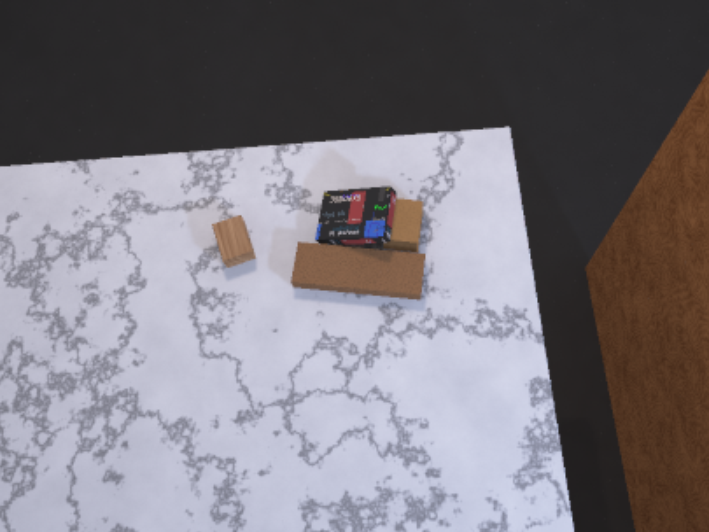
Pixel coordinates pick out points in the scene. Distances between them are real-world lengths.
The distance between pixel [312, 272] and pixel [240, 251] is 10.3 centimetres.
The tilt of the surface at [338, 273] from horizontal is 0 deg.
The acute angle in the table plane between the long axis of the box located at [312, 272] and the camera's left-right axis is 8 deg.
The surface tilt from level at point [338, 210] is 23 deg.
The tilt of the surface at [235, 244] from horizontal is 1 deg.
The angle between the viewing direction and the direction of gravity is 20 deg.
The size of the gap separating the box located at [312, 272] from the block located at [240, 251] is 5.9 centimetres.
